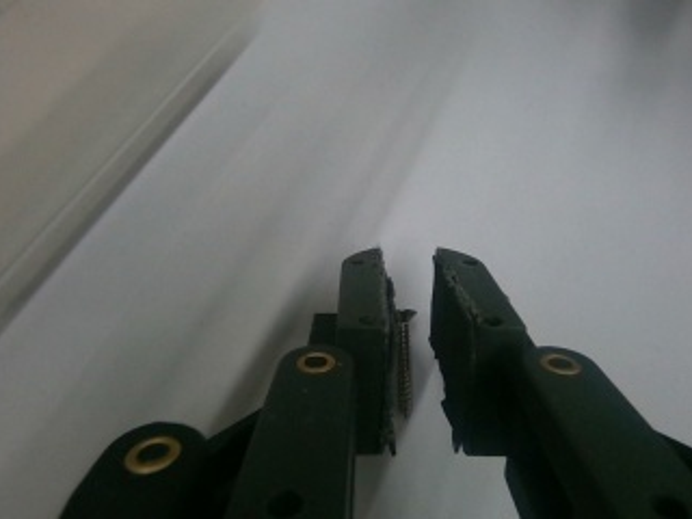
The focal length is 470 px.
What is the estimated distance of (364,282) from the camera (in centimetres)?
8.8

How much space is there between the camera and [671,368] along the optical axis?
119 millimetres

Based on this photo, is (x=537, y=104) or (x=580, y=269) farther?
(x=537, y=104)

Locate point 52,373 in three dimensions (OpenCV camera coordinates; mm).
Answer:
(-64, 25, 104)

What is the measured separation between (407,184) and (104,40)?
0.345 feet

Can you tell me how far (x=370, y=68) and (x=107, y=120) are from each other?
0.270 feet

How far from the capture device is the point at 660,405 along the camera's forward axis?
0.114m

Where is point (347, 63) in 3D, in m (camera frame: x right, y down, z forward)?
(0.001, -0.065, 0.155)

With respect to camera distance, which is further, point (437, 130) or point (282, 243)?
point (437, 130)

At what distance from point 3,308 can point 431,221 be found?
107 millimetres

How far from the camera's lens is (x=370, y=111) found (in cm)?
14.7

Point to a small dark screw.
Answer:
[403,360]

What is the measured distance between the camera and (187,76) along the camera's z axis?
5.71 inches

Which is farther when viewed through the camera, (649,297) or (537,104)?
(537,104)

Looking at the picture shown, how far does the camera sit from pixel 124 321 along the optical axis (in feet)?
0.362

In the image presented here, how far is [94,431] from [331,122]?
0.102 m

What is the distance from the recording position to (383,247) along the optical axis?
126 mm

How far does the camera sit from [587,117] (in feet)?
0.512
